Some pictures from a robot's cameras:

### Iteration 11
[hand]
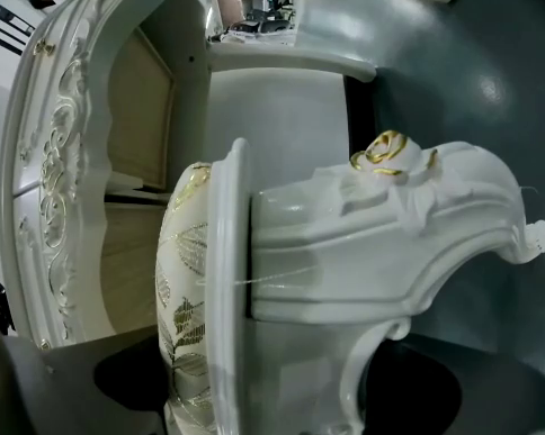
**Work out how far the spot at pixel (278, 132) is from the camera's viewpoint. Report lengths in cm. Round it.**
51 centimetres.

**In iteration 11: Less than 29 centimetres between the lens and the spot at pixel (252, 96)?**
Nope.

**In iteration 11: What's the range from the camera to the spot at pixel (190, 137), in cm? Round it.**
43 centimetres.


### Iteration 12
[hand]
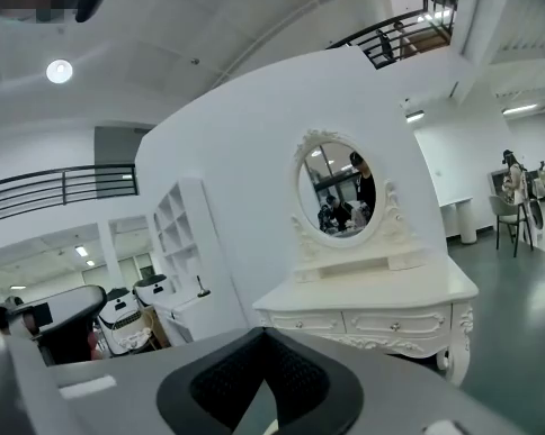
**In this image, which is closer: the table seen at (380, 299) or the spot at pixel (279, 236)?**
The table seen at (380, 299).

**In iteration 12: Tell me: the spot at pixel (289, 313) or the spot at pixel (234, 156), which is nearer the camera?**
The spot at pixel (289, 313).

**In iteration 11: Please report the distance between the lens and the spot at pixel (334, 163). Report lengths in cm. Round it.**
52 centimetres.

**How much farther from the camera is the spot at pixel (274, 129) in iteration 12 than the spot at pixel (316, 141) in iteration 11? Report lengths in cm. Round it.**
63 centimetres.

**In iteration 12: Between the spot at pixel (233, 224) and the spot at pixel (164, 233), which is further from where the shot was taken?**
The spot at pixel (164, 233).

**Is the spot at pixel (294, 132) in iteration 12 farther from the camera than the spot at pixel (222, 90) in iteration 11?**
Yep.

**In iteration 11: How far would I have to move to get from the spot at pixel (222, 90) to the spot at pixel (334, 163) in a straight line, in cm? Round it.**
43 centimetres.

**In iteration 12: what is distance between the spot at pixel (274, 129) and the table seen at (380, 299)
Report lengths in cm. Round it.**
117 centimetres.

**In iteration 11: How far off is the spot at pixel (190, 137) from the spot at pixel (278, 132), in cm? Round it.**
26 centimetres.

